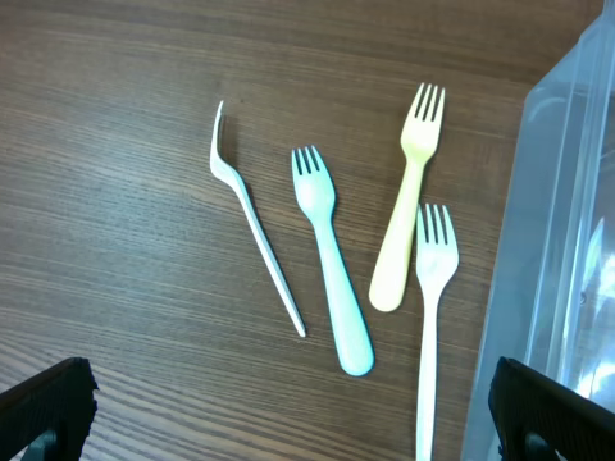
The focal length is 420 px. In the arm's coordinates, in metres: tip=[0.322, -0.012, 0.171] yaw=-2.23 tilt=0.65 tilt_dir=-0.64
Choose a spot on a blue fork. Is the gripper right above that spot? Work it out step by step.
Blue fork: pixel (311, 177)
Going straight down, the gripper lands at: (296, 335)
Gap right in the image ≈ 0.009 m
Gap up in the image ≈ 0.104 m
Image right, in the arm's axes = (cos(yaw), sin(yaw)) = (cos(-2.23), sin(-2.23)) = (-0.612, -0.790)
Image up, in the arm's axes = (-sin(yaw), cos(yaw)) = (0.790, -0.612)
Move = gap right × image right + gap up × image up = 0.009 × (-0.612, -0.790) + 0.104 × (0.790, -0.612) = (0.077, -0.071) m
Goal = tip + move = (0.322, -0.012) + (0.077, -0.071) = (0.399, -0.083) m
Distance to move = √(0.077² + (-0.071)²) = 0.105 m
Lined up (within 0.02 m)? 0.105 ≥ 0.02, so no
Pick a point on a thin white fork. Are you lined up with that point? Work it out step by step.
Thin white fork: pixel (437, 249)
Going straight down, the gripper lands at: (296, 335)
Gap right in the image ≈ 0.091 m
Gap up in the image ≈ 0.056 m
Image right, in the arm's axes = (cos(yaw), sin(yaw)) = (cos(-2.23), sin(-2.23)) = (-0.612, -0.790)
Image up, in the arm's axes = (-sin(yaw), cos(yaw)) = (0.790, -0.612)
Move = gap right × image right + gap up × image up = 0.091 × (-0.612, -0.790) + 0.056 × (0.790, -0.612) = (-0.011, -0.106) m
Goal = tip + move = (0.322, -0.012) + (-0.011, -0.106) = (0.311, -0.118) m
Distance to move = √((-0.011)² + (-0.106)²) = 0.107 m
Lined up (within 0.02 m)? 0.107 ≥ 0.02, so no
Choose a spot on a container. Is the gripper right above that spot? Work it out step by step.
Container: pixel (596, 306)
Going straight down, the gripper lands at: (296, 335)
Gap right in the image ≈ 0.199 m
Gap up in the image ≈ 0.021 m
Image right, in the arm's axes = (cos(yaw), sin(yaw)) = (cos(-2.23), sin(-2.23)) = (-0.612, -0.790)
Image up, in the arm's axes = (-sin(yaw), cos(yaw)) = (0.790, -0.612)
Move = gap right × image right + gap up × image up = 0.199 × (-0.612, -0.790) + 0.021 × (0.790, -0.612) = (-0.105, -0.170) m
Goal = tip + move = (0.322, -0.012) + (-0.105, -0.170) = (0.217, -0.182) m
Distance to move = √((-0.105)² + (-0.170)²) = 0.200 m
Lined up (within 0.02 m)? 0.200 ≥ 0.02, so no
